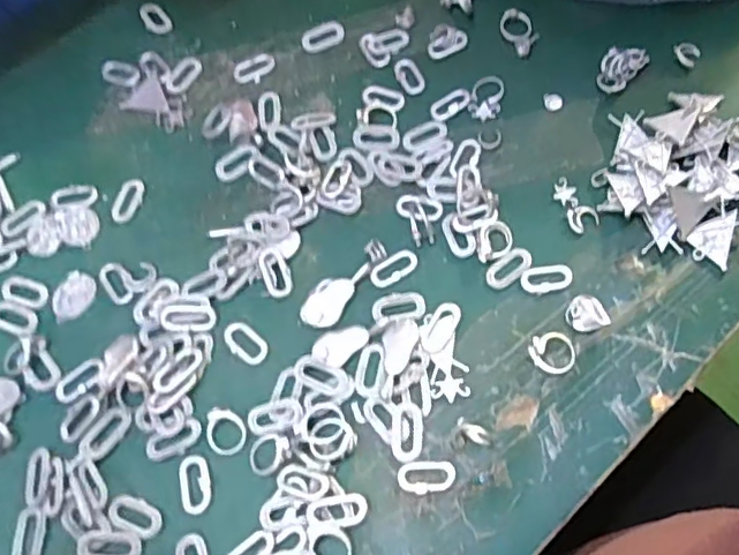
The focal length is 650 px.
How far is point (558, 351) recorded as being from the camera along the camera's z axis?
1.027ft

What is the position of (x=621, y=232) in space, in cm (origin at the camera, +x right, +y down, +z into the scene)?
(13.5, -2.4, 33.2)

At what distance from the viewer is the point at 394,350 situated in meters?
0.33

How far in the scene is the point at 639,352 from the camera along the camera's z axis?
30.7 cm

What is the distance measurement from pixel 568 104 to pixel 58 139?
0.31 m

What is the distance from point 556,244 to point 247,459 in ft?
0.62

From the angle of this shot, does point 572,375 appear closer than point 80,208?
Yes

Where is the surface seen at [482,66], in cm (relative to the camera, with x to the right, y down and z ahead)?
(7.0, -12.9, 39.1)

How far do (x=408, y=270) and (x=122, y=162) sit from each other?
0.19 m

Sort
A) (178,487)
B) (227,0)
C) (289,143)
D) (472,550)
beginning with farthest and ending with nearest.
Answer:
(227,0)
(289,143)
(178,487)
(472,550)

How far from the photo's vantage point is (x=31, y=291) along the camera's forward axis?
0.39 m

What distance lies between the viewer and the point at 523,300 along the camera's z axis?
1.085 feet

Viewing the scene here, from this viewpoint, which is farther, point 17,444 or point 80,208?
point 80,208

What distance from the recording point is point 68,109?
1.435 feet

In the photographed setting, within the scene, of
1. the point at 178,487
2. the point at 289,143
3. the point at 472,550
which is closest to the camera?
the point at 472,550

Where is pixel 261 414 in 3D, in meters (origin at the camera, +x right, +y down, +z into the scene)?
(-0.051, 0.067, 0.335)

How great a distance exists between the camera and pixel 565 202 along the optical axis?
344 mm

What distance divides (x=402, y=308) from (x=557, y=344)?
0.08 m

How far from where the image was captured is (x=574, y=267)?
331 millimetres

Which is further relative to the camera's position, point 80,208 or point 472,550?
point 80,208

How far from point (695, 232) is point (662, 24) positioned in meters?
0.14

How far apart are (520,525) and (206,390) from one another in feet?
0.55

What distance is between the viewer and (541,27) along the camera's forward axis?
1.288ft
